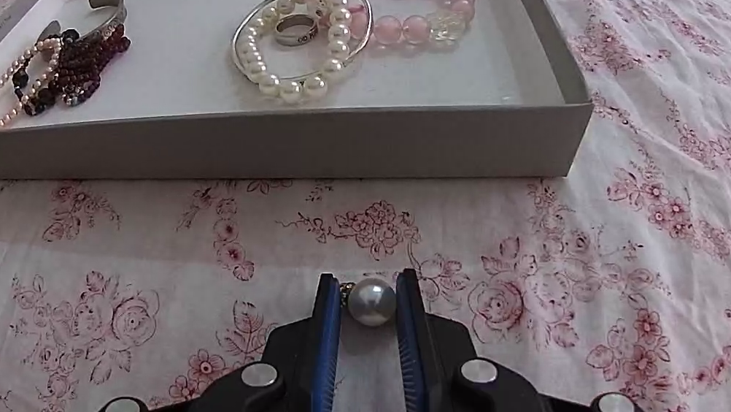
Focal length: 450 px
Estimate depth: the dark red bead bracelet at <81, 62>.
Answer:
201 mm
